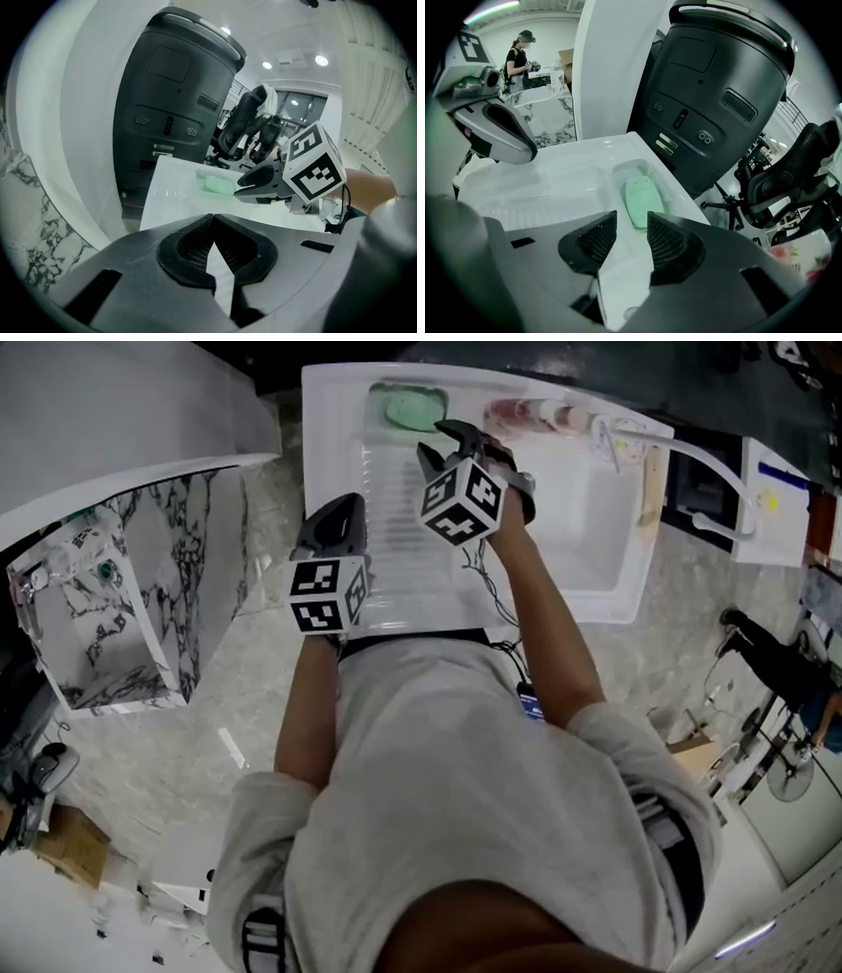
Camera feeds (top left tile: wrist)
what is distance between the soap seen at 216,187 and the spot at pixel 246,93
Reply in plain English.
approx 89.7 centimeters
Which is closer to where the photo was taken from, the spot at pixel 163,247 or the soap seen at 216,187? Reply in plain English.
It looks like the spot at pixel 163,247 is nearer.
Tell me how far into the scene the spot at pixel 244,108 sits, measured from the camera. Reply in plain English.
The depth is 80.9 centimeters.
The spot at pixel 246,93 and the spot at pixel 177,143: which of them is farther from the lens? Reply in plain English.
The more distant is the spot at pixel 246,93.
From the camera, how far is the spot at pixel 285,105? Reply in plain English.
427.7 centimeters.
